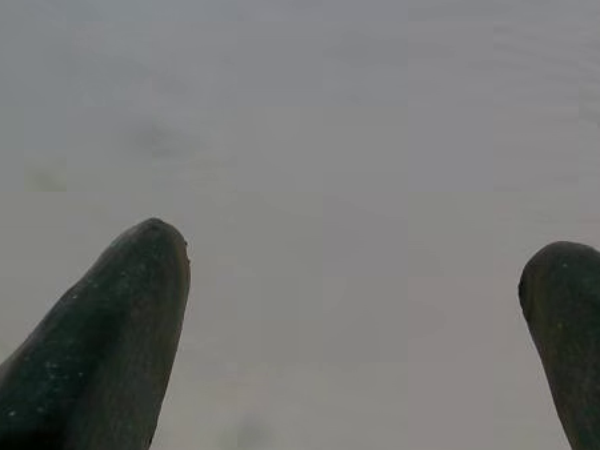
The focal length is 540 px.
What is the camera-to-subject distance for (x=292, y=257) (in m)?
0.273

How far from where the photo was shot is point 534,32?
16.8 centimetres

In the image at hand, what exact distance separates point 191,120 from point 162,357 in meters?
0.157

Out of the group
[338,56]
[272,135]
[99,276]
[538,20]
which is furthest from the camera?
[272,135]

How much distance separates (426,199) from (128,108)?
0.429 ft

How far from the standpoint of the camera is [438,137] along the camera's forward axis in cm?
20.2

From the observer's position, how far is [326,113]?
20.7 centimetres

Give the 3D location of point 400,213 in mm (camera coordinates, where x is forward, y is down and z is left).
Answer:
(233, -5, -44)

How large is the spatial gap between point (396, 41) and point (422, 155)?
0.047 meters

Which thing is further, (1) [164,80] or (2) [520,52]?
(1) [164,80]

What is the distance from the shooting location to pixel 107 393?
0.210ft

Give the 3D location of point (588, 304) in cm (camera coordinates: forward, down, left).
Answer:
(7.6, 1.2, -4.3)

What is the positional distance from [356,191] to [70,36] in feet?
0.419

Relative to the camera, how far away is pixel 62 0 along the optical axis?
0.201m

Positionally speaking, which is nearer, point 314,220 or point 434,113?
point 434,113

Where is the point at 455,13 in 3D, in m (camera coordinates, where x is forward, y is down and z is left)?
(0.169, -0.067, -0.049)

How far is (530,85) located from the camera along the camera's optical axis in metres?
0.180

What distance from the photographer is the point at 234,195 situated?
0.828 ft

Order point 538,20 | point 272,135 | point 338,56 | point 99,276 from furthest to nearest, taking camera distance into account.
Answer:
point 272,135
point 338,56
point 538,20
point 99,276

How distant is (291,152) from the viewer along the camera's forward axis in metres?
0.225

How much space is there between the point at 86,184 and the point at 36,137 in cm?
3.1

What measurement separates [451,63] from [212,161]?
11.1cm

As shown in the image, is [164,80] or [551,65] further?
[164,80]
